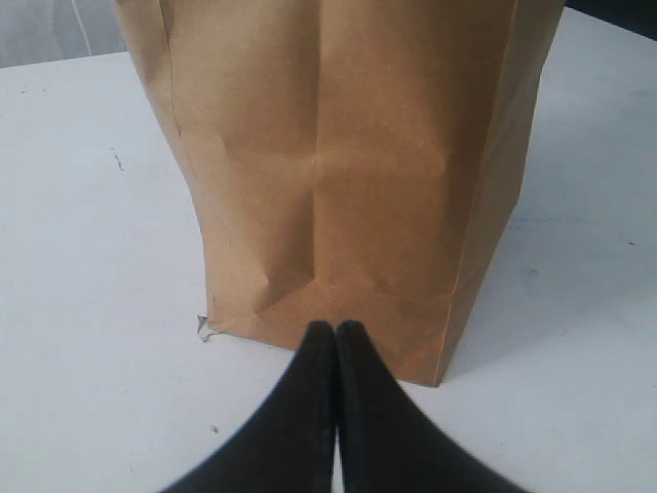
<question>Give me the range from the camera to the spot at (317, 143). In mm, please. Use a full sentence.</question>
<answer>The spot at (317, 143) sits 240 mm from the camera.</answer>
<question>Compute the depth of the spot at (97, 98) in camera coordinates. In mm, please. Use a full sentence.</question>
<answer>The spot at (97, 98) has a depth from the camera of 582 mm.</answer>
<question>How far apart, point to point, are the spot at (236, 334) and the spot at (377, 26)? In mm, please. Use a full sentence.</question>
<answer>A straight line from the spot at (236, 334) to the spot at (377, 26) would be 199 mm long.</answer>
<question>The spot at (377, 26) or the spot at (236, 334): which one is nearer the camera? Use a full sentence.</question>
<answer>Between the spot at (377, 26) and the spot at (236, 334), the lens is nearest to the spot at (377, 26).</answer>
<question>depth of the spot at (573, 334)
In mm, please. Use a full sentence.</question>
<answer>The camera is separated from the spot at (573, 334) by 331 mm.</answer>
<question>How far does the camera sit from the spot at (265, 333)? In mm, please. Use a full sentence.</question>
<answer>From the viewpoint of this photo, the spot at (265, 333) is 304 mm away.</answer>
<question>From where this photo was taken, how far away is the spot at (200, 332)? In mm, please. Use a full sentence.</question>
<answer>In this image, the depth of the spot at (200, 332) is roughly 322 mm.</answer>
